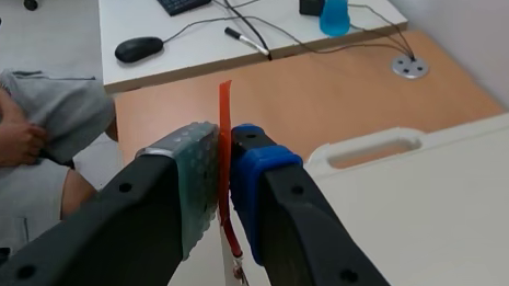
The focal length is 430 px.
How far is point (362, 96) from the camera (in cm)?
81.5
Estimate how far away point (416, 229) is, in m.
0.379
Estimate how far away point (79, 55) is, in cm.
213.5
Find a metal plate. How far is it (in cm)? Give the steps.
Position in the image: (406, 67)
Edge pixels: (392, 64), (428, 71)
Size in the image = sqrt((428 - 392)**2 + (71 - 64)**2) = 37 px
Real size ~ 7.3 cm
Depth = focal length * real size / size in the image = 430 * 7.3 / 37 = 84.8 cm
